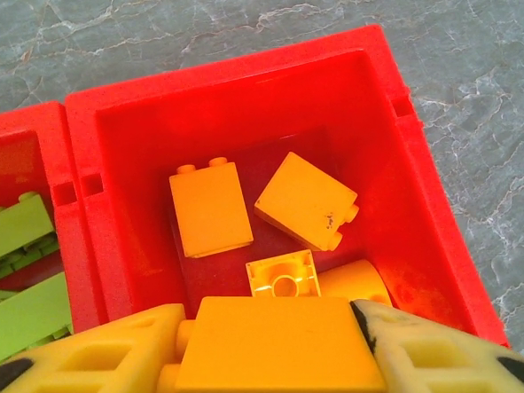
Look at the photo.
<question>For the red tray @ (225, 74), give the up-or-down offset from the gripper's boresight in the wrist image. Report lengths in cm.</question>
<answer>5.5 centimetres up</answer>
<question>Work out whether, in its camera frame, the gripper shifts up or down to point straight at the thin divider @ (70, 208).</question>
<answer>Up</answer>
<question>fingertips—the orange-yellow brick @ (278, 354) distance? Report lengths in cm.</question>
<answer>Approx. 2.7 centimetres</answer>
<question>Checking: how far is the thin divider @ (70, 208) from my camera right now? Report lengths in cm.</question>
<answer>Approx. 11.3 centimetres</answer>
